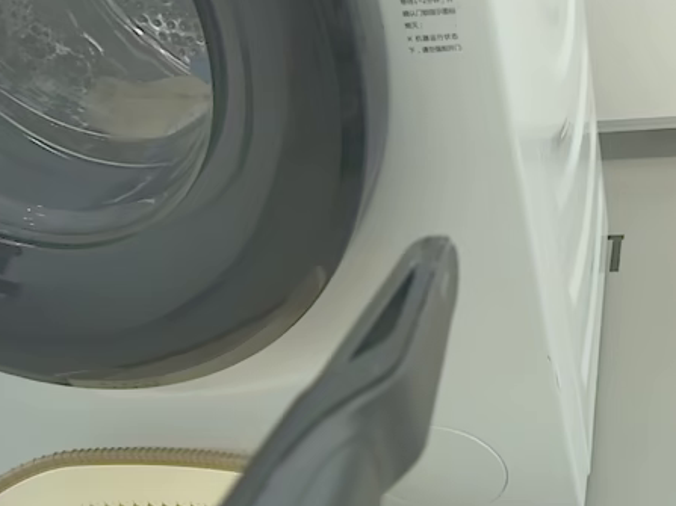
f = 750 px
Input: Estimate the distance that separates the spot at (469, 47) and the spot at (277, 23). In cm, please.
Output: 8.6 centimeters
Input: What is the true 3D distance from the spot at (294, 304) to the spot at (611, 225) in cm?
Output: 55.6 centimeters
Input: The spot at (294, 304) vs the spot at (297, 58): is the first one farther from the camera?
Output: Yes
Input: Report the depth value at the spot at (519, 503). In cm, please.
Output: 54.5 centimeters
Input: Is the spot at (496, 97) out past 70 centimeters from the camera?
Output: No
